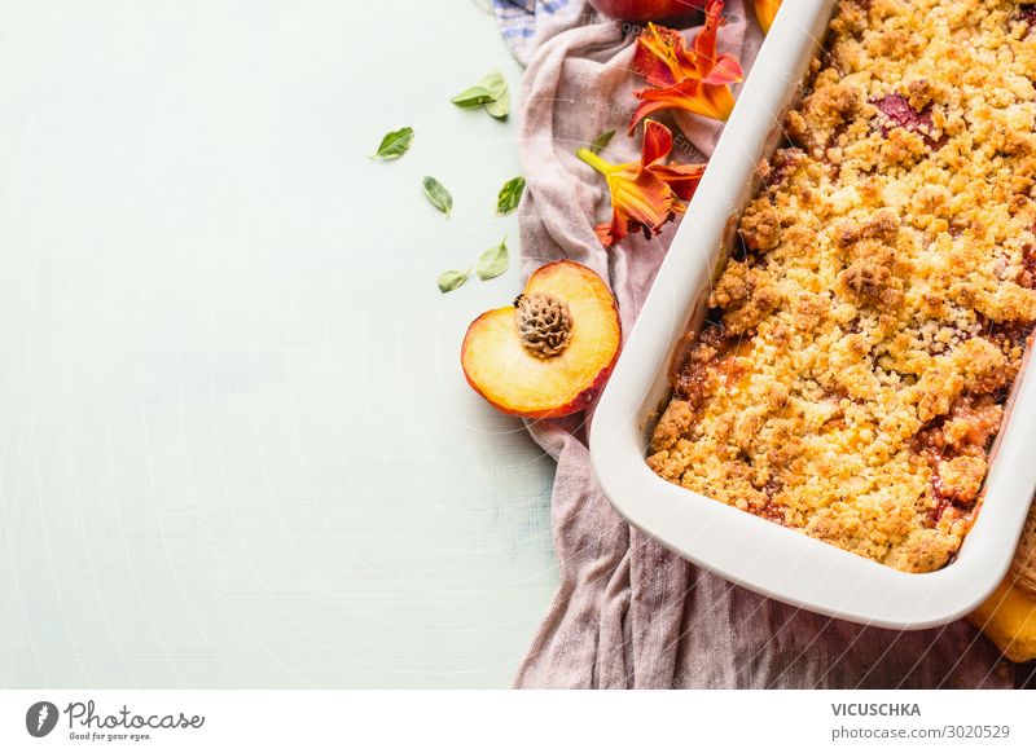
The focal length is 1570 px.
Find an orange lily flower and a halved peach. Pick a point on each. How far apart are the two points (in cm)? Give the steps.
Orange lily flower: at (644, 186), depth ≈ 70.1 cm
Halved peach: at (545, 344), depth ≈ 68.3 cm
Offset across the image ≈ 8.3 cm
Depth offset = 70.1 - 68.3 = 1.8 cm
Distance = √(offset across the image² + depth offset²) = √(8.3² + 1.8²) = 8.5 cm
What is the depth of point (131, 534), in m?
0.72
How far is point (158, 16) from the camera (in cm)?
76.2
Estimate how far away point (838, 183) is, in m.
0.66
